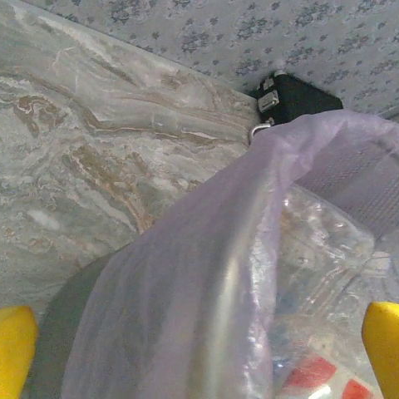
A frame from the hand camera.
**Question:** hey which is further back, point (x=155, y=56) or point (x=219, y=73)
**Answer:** Point (x=219, y=73).

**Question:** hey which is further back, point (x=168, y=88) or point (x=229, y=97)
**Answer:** Point (x=229, y=97).

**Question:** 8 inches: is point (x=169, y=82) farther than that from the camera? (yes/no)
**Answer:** Yes.

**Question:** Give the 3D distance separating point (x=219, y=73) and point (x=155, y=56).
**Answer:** About 5 inches.

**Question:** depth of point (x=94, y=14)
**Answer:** About 17 inches.

